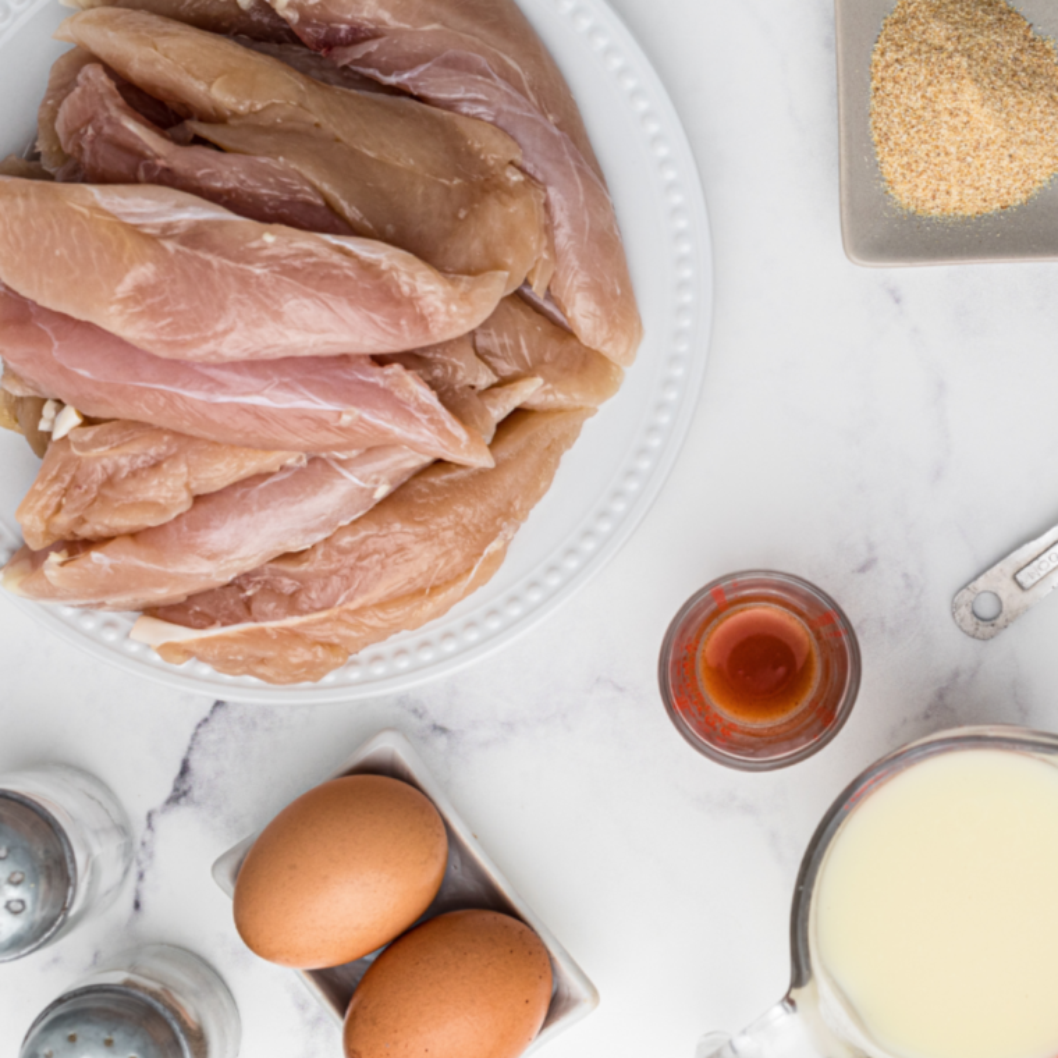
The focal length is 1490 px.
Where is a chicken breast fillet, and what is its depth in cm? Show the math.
Location: (340, 142)
Edges: (73, 17), (549, 242)
Apparent span = sqrt((549 - 73)^2 + (242 - 17)^2) = 526 px
True span ≈ 11.9 cm
Depth = focal length * true span / apparent span = 1490 * 11.9 / 526 = 33.7 cm
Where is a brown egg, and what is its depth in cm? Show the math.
Location: (341, 873)
Edges: (244, 940), (433, 806)
Apparent span = sqrt((433 - 244)^2 + (940 - 806)^2) = 232 px
True span ≈ 5.6 cm
Depth = focal length * true span / apparent span = 1490 * 5.6 / 232 = 36.0 cm
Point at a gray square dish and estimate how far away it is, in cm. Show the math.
Location: (453, 893)
Edges: (322, 781), (595, 1007)
Apparent span = sqrt((595 - 322)^2 + (1007 - 781)^2) = 354 px
True span ≈ 9.1 cm
Depth = focal length * true span / apparent span = 1490 * 9.1 / 354 = 38.3 cm
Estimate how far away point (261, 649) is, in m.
0.361
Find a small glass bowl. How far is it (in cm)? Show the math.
Location: (785, 728)
Edges: (670, 717), (851, 627)
Apparent span = sqrt((851 - 670)^2 + (717 - 627)^2) = 202 px
True span ≈ 5.1 cm
Depth = focal length * true span / apparent span = 1490 * 5.1 / 202 = 37.6 cm
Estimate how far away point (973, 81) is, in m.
0.371
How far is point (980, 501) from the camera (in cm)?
38.6
